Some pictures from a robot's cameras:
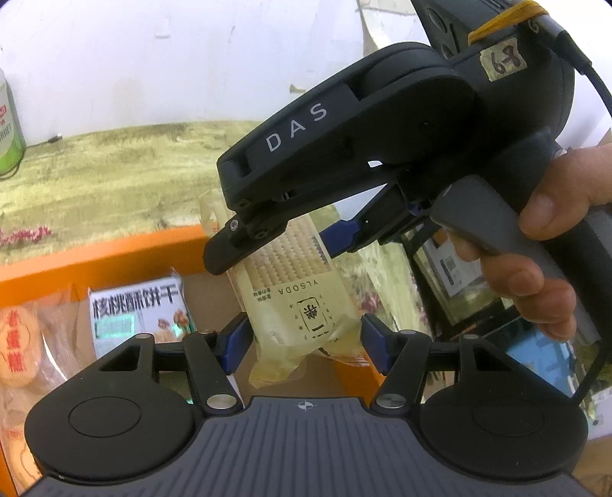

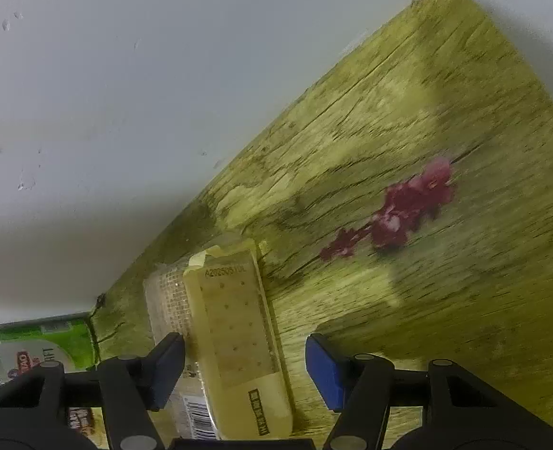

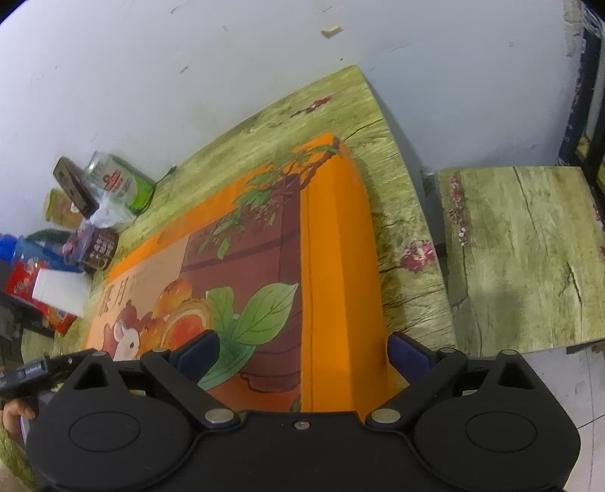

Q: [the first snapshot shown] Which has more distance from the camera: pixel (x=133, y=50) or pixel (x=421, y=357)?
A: Pixel (x=133, y=50), by depth.
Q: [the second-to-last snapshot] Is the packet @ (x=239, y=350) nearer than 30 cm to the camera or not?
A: yep
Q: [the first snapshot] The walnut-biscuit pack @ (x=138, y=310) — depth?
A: Estimated at 18.3 cm.
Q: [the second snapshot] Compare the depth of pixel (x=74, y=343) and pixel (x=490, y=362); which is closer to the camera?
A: Pixel (x=490, y=362) is the nearer one.
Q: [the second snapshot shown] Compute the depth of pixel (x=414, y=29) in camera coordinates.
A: Roughly 12.6 cm from the viewpoint.
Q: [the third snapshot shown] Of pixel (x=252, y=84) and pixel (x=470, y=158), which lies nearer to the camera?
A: It's pixel (x=252, y=84).
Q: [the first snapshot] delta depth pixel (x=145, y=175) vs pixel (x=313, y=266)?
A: 15.2 cm behind.
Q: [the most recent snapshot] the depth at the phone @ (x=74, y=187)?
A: Its depth is about 45.8 cm.
